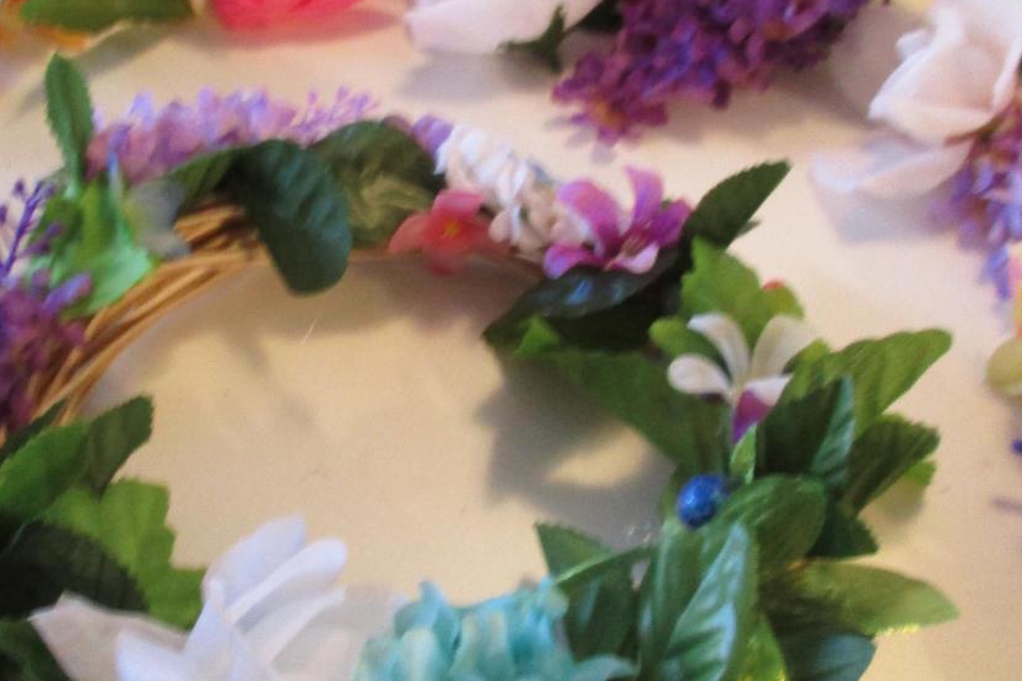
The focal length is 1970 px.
Seen from the camera, the white fabric flower at pixel (238, 664) lies at a depth of 41.7cm.
Along the camera's viewing axis, the lavender flower sprig at pixel (761, 3) is 58.8cm out.
The direct distance between point (476, 300) and the white fabric flower at pixel (238, 664) works out to 18.0cm.
Point (519, 647) appears at a camera distance of 42.7cm.
The image puts point (632, 269) at a depth of 52.4cm.
The range from the camera to point (476, 300) is 56.8cm.
Along the camera's viewing axis, point (37, 534) is 45.4cm out.
